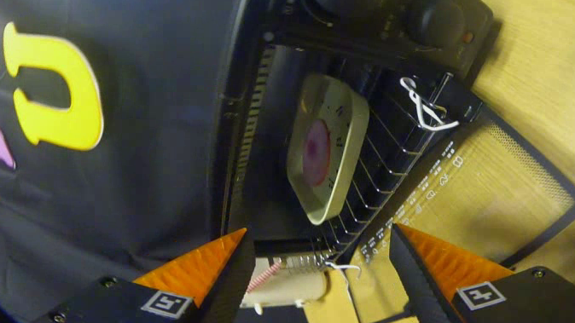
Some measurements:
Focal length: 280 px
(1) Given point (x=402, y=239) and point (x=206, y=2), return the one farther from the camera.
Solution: point (x=206, y=2)
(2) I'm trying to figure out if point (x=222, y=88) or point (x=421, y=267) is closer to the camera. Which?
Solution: point (x=421, y=267)
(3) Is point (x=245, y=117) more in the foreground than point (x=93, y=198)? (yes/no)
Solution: Yes.
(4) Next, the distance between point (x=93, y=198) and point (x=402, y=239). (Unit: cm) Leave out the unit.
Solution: 77.4
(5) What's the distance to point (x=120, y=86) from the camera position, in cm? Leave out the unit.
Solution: 44.8
